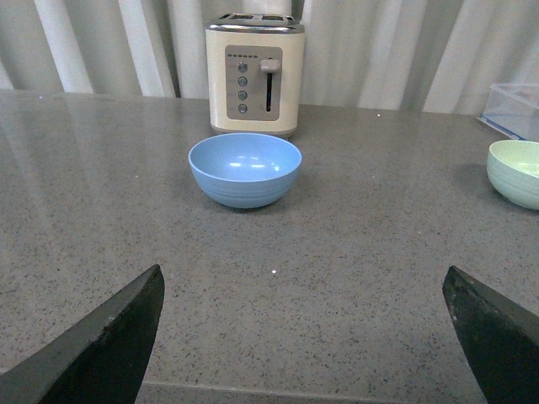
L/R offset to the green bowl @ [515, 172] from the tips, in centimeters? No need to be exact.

29 centimeters right.

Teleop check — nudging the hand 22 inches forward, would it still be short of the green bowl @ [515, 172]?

No.

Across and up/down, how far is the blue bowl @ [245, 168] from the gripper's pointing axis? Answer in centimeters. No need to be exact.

4 centimeters left; 12 centimeters down.

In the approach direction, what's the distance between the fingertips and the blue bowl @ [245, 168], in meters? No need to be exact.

0.35 meters.

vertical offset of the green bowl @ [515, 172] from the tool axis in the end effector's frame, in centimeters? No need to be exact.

10 centimeters down.

